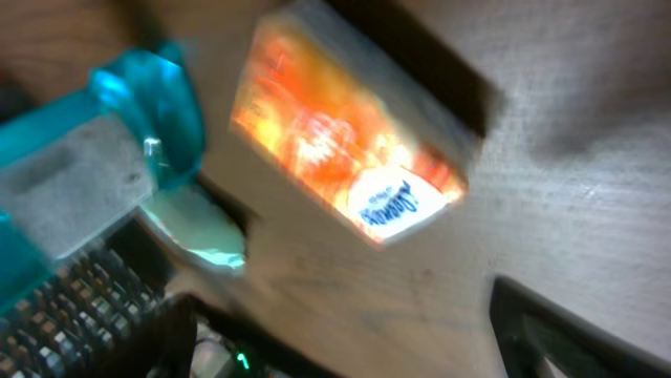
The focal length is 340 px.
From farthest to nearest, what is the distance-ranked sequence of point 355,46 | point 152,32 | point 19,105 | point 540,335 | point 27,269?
1. point 19,105
2. point 152,32
3. point 27,269
4. point 355,46
5. point 540,335

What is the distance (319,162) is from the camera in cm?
10.9

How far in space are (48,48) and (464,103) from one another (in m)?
0.300

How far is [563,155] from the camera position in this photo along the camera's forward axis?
96 millimetres

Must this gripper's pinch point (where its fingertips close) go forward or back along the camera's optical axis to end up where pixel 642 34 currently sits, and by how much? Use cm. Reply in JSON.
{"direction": "back", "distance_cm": 2.3}

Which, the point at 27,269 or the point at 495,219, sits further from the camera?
the point at 27,269

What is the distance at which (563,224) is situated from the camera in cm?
10.9

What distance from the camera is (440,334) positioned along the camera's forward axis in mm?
197

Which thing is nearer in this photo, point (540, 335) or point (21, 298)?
point (540, 335)

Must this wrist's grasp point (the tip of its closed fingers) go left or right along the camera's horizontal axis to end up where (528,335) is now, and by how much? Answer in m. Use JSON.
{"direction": "right", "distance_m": 0.045}

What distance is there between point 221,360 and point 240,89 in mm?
471

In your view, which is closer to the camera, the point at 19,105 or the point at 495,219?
the point at 495,219

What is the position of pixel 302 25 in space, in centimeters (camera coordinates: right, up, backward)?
(-0.8, 4.2, -8.9)

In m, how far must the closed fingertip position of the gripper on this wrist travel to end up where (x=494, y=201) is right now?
0.068

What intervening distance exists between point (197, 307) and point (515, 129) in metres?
0.612

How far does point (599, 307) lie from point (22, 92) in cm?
50.8

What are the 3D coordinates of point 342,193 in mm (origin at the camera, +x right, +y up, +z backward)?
(3, -2, -111)

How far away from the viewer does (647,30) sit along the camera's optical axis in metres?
0.071

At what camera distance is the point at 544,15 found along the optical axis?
0.078 metres

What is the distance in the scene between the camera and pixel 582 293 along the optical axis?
0.122 metres

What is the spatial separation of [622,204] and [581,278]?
0.037m

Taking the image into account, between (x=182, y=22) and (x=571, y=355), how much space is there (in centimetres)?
17.5

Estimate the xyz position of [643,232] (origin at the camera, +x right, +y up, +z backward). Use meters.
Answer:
(0.089, -0.013, -0.097)

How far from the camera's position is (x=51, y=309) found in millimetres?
385

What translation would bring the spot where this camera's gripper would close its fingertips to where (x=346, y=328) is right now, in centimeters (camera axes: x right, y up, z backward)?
(1.1, -7.8, -17.7)

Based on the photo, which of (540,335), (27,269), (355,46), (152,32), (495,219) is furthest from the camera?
(152,32)

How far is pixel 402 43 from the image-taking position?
10.1 cm
